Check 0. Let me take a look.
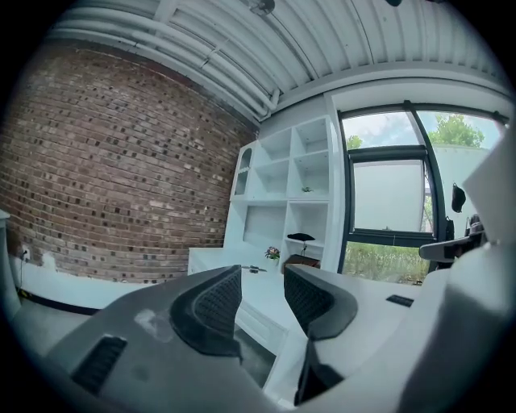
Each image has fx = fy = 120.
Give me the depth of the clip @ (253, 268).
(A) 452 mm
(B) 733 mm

B

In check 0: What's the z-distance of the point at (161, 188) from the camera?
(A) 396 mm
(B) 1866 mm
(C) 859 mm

C

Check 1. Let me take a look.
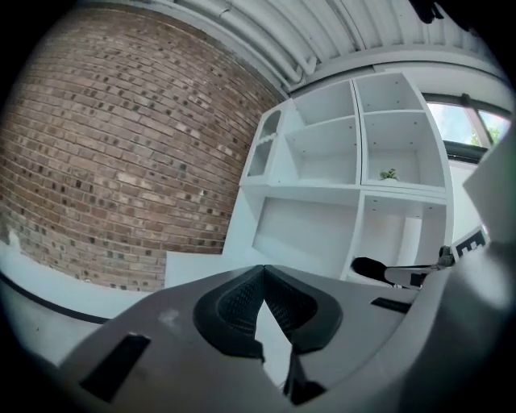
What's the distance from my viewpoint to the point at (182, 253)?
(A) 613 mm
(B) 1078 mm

A

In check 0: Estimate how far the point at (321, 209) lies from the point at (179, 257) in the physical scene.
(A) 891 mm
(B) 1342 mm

B

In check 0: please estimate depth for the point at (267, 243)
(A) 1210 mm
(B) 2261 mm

A

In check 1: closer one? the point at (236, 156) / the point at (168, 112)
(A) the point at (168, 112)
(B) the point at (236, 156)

A

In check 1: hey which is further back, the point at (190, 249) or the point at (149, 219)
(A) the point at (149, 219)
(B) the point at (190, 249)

B

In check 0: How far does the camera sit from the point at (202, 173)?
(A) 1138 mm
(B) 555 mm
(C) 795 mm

A

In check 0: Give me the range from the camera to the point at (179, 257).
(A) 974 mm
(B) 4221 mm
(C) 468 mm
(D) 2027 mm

A

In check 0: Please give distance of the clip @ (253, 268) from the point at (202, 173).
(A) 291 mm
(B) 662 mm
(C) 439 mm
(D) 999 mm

D

